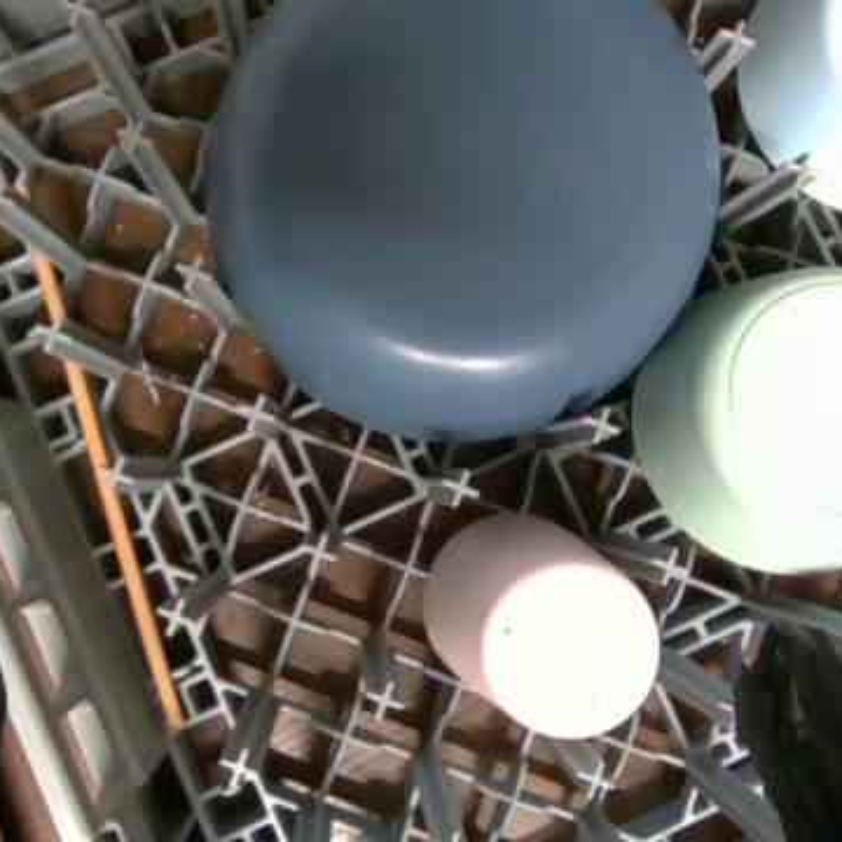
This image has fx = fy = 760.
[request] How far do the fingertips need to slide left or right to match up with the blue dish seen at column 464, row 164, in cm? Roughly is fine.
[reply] 3 cm right
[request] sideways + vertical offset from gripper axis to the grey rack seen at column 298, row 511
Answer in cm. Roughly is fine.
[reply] 3 cm left and 10 cm down
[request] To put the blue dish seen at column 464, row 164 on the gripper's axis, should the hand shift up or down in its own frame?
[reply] up
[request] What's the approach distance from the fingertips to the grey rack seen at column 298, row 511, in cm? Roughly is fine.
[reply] about 21 cm
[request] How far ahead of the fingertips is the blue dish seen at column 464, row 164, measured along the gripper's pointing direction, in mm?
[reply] about 193 mm
